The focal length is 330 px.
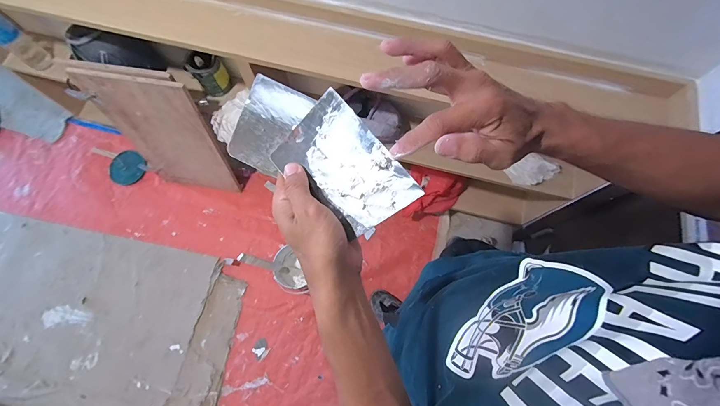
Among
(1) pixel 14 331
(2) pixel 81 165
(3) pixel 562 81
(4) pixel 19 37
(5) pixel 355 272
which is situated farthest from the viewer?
(2) pixel 81 165

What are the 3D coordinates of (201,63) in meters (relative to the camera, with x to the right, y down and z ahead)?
(-0.487, -0.429, 1.013)

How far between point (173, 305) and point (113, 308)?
23.6cm

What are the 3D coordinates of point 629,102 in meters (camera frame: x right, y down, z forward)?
(0.644, -0.240, 0.786)

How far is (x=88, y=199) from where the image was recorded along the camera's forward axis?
1.504 metres

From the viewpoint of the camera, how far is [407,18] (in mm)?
750

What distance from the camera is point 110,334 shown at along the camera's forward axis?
4.272ft

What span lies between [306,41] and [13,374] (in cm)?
167.6

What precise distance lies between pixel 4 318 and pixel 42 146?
0.783m

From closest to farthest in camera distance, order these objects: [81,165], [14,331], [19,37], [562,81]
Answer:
[562,81]
[19,37]
[14,331]
[81,165]

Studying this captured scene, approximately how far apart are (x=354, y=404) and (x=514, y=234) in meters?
1.353

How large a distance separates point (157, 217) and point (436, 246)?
4.113 ft

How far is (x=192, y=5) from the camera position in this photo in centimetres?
82.6

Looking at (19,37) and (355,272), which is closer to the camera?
(355,272)

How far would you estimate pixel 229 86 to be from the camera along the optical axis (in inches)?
46.13

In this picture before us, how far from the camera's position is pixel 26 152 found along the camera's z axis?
5.210 ft

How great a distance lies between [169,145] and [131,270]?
58.3 cm

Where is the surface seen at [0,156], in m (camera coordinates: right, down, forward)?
(-1.768, -0.226, 1.619)

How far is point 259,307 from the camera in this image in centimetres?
135.7

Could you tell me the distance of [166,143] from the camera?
4.118 ft

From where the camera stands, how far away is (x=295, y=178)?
1.024 feet

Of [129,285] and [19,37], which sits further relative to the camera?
[129,285]

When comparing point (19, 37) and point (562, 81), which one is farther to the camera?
point (19, 37)
